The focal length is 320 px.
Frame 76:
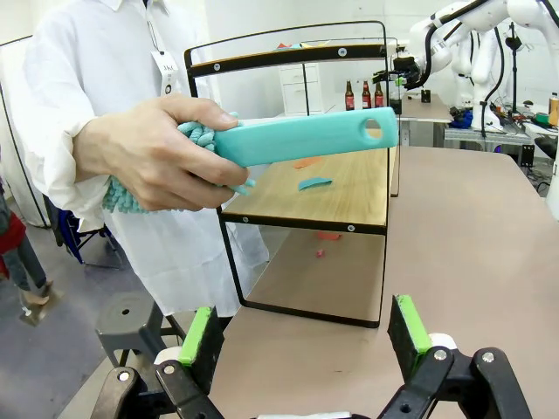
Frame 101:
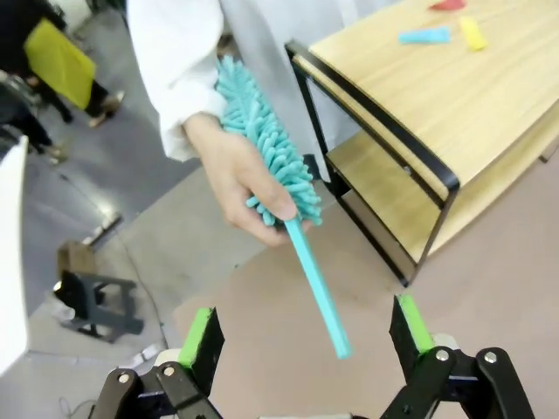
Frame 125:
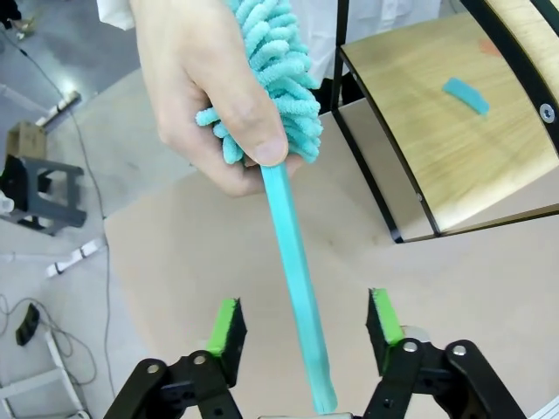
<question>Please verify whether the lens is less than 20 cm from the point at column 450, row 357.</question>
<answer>yes</answer>
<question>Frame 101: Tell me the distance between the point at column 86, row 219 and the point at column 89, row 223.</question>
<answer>Approximately 6.4 cm.</answer>
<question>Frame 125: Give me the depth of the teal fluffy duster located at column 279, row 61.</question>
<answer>Its depth is about 14.3 cm.</answer>
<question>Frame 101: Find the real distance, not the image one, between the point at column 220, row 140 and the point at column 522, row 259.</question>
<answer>They're about 52.4 cm apart.</answer>
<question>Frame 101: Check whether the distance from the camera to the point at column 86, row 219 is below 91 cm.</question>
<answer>no</answer>
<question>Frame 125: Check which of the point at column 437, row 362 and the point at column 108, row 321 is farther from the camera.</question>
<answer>The point at column 108, row 321 is farther.</answer>
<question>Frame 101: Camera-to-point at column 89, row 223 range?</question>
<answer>Estimated at 202.5 cm.</answer>
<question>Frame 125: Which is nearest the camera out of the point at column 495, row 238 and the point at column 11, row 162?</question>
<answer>The point at column 495, row 238, it seems.</answer>
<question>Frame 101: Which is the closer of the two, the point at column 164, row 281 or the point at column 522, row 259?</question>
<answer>The point at column 522, row 259 is nearer the lens.</answer>
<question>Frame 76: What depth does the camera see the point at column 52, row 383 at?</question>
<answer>I'd say 117.4 cm.</answer>
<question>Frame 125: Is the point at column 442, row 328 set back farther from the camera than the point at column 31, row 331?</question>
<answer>no</answer>
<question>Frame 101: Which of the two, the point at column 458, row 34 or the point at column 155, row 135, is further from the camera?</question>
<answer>The point at column 155, row 135 is the farther one.</answer>
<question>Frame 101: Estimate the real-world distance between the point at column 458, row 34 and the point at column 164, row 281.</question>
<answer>They're about 180.6 cm apart.</answer>
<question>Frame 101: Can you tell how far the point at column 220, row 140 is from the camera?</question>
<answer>Maybe 30.5 cm.</answer>
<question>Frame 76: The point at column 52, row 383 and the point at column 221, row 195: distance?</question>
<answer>It comes to 174.2 cm.</answer>
